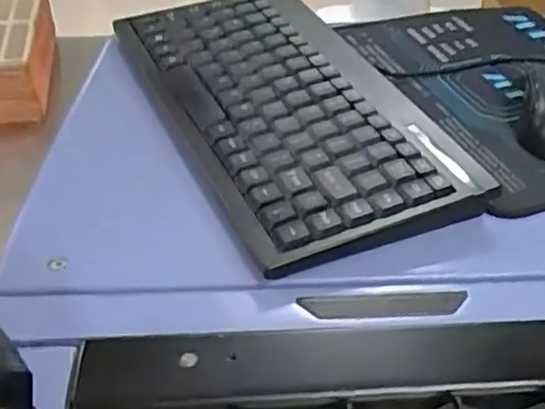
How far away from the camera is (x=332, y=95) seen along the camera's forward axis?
1.503ft

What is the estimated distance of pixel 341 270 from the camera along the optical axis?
364mm

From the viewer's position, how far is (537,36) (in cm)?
59.4

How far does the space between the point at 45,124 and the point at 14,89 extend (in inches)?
3.12

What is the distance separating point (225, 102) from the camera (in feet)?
1.491

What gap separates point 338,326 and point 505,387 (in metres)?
0.083

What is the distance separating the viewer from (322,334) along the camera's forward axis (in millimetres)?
332

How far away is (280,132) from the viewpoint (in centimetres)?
42.6

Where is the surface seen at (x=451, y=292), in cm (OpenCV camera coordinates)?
(9.4, 4.6, 35.9)

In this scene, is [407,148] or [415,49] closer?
[407,148]

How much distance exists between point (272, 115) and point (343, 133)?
1.87 inches

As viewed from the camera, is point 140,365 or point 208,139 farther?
point 208,139

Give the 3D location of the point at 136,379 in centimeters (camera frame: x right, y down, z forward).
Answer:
(-6.1, 7.9, 31.7)

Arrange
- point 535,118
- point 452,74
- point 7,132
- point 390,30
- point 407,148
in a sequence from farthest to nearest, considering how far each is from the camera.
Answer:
point 7,132
point 390,30
point 452,74
point 535,118
point 407,148

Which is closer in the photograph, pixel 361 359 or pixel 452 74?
pixel 361 359

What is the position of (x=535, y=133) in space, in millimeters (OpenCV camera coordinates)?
(177, -47, 457)

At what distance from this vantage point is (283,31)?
52.3 centimetres

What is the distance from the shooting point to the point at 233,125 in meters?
0.436

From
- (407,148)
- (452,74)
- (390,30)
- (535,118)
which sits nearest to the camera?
(407,148)

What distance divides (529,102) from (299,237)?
226mm

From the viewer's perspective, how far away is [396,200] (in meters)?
0.374

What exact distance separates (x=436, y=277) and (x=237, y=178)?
0.124 m

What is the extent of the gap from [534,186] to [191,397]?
252mm
